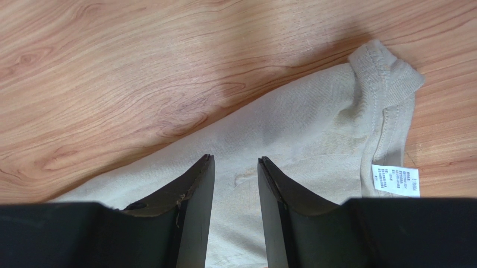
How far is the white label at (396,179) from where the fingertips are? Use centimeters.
Around 14.3cm, I'd say.
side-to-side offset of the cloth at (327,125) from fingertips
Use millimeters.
About 67mm right.
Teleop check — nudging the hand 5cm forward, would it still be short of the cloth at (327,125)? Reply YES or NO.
NO
